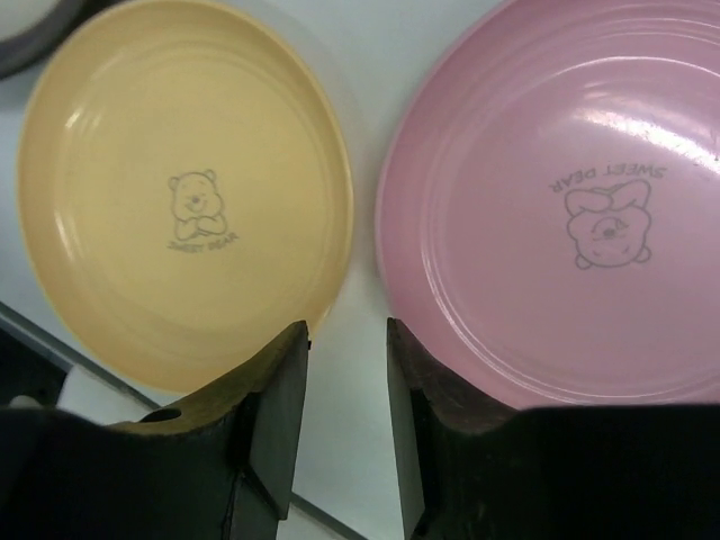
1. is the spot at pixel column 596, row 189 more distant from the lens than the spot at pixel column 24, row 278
nope
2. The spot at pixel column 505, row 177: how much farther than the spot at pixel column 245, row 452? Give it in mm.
132
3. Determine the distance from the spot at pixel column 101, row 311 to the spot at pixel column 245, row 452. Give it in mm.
230
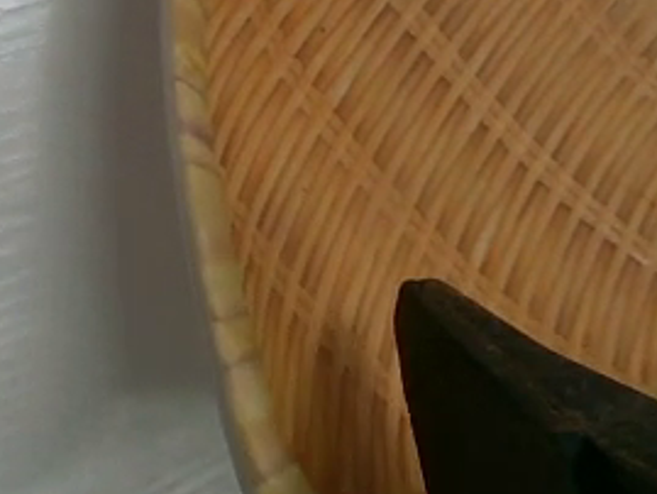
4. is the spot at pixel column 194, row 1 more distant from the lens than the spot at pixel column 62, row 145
nope
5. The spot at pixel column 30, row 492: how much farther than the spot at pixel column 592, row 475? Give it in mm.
87
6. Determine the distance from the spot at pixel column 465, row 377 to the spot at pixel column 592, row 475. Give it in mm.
36
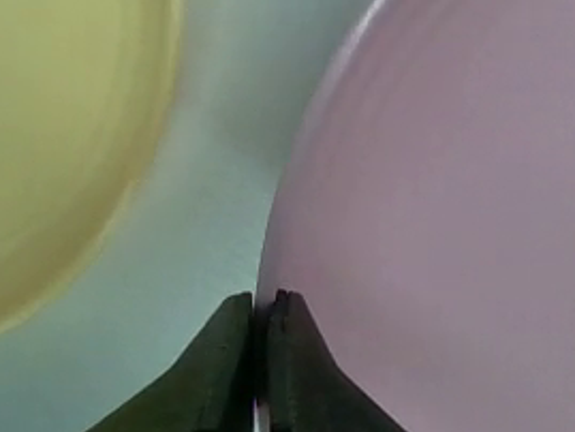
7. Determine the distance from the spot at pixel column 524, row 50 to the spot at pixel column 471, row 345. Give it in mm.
61
